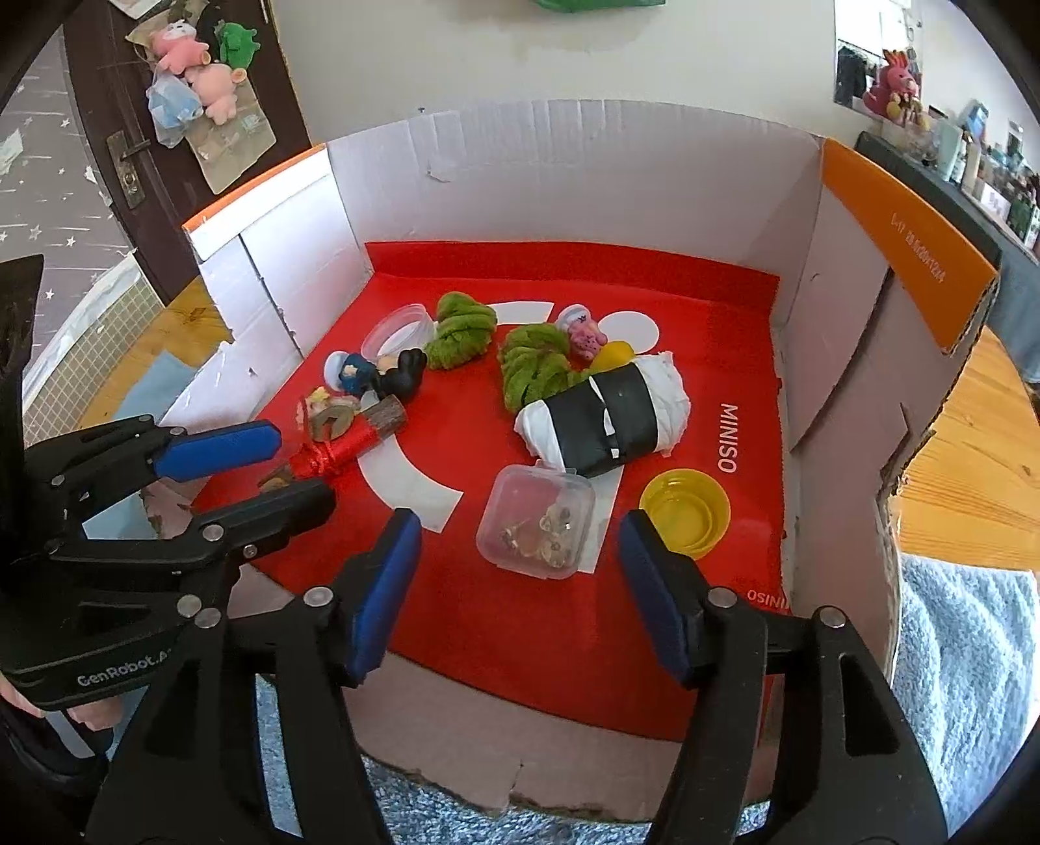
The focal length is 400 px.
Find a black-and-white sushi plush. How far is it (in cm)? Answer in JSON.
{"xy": [630, 412], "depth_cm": 13.7}
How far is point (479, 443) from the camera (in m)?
0.164
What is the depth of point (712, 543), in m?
0.110
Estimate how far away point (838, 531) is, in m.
0.091
